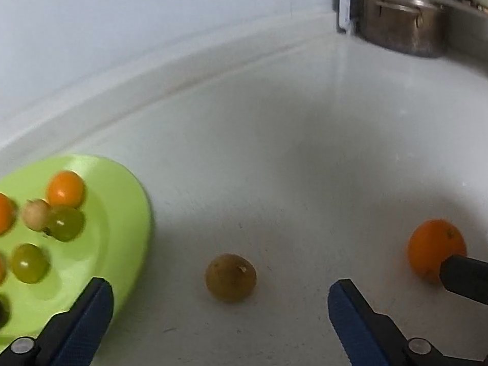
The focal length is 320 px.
- Which sits in front relative to the camera, the pot rack near [444, 4] or the brown fruit near [230, 278]?
= brown fruit
- What's the depth of the green plate near [127, 209] in this frame? Report lengths in millimetres.
= 222
- Is the brown fruit near [230, 278]'s width bigger than 60mm? True or false?
= False.
- How far from the brown fruit near [230, 278] is the pot rack near [444, 4]? Report lengths in millimetres.
= 563
